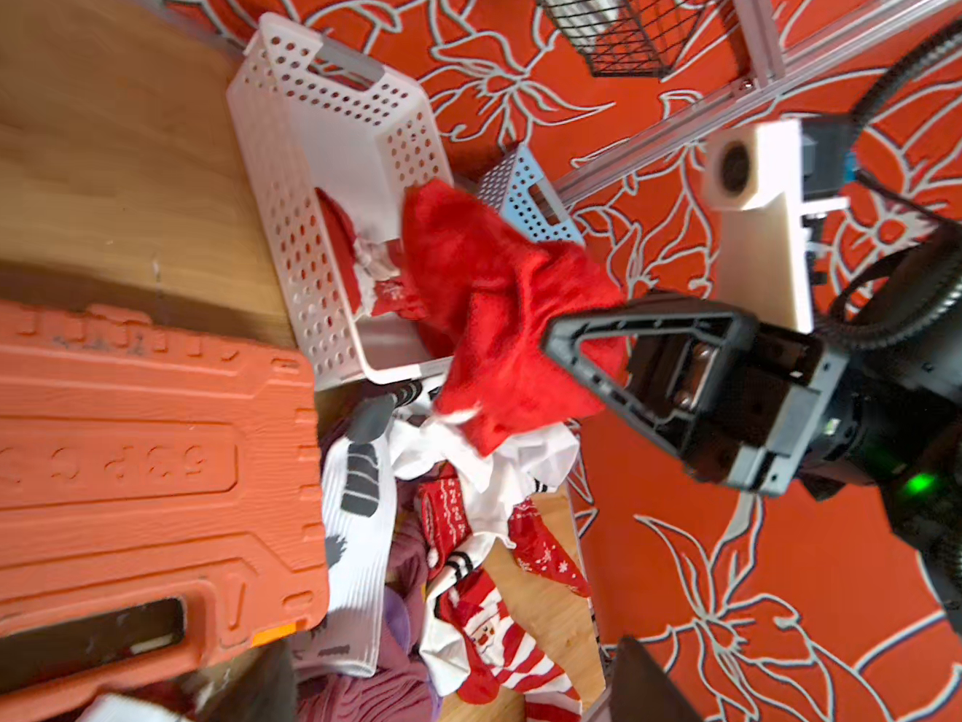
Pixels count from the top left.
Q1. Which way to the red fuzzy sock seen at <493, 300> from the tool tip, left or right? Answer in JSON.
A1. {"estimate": "right"}

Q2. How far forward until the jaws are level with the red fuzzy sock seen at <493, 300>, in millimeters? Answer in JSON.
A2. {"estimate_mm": 142}

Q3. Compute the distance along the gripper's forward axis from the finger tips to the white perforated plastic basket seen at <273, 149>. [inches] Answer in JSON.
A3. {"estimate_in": 15.0}

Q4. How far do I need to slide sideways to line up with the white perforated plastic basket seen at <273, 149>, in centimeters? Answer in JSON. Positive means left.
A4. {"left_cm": 14.6}

